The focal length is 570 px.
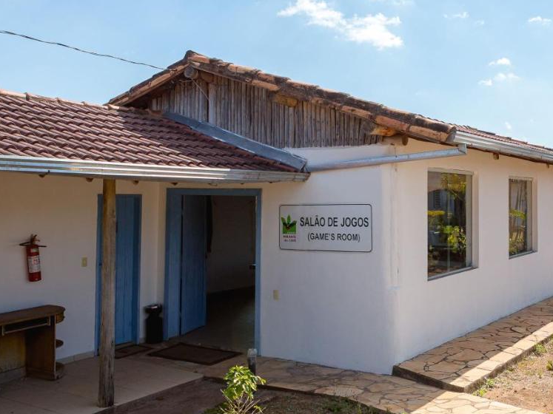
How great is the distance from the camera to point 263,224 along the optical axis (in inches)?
313

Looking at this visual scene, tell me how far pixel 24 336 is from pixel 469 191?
6360mm

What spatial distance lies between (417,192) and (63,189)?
4647 mm

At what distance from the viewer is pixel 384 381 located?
6.64 m

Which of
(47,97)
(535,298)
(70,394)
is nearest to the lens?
(70,394)

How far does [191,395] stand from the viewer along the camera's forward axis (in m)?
6.81

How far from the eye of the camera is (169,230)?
9.15 meters

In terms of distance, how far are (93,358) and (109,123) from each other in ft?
10.6

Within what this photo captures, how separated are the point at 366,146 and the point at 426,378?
2.81 metres

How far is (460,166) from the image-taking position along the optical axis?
26.3 ft

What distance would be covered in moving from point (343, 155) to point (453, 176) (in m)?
1.96

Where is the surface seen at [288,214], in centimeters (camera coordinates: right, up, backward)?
(17, -10, -768)

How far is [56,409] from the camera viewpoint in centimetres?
642

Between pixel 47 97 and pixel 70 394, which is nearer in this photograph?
pixel 70 394

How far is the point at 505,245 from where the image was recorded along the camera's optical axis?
944 cm

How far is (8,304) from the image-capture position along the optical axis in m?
7.47

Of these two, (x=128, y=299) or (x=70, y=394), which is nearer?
(x=70, y=394)

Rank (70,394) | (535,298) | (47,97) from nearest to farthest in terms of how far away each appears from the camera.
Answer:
(70,394) → (47,97) → (535,298)

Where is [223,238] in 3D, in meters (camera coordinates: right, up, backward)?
(-1.22, -0.73, -14.03)

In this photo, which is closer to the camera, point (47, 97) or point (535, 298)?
point (47, 97)

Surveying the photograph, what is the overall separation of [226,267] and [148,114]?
569 centimetres

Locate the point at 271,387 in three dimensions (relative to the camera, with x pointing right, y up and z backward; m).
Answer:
(-0.04, -2.04, -6.72)

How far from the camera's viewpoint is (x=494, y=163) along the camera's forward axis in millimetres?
9014
